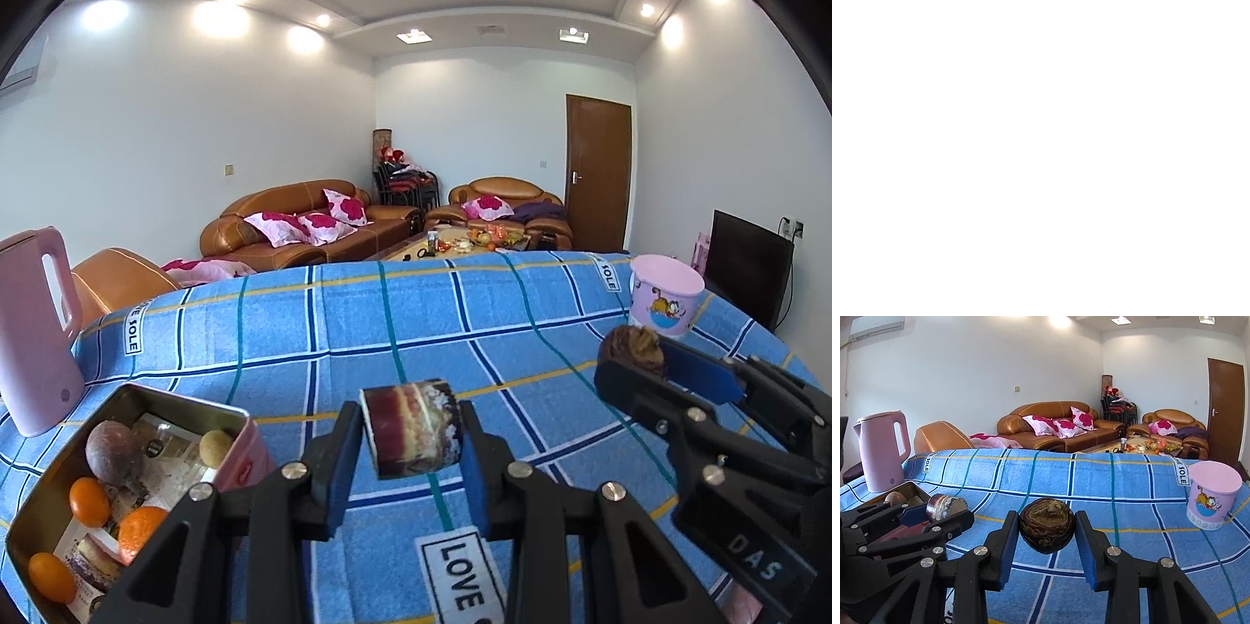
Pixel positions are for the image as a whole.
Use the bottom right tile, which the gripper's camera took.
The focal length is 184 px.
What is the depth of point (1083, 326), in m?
3.193
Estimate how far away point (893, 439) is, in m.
0.391
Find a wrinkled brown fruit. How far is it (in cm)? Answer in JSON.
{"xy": [1046, 525], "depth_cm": 10.7}
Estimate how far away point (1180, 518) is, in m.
0.240
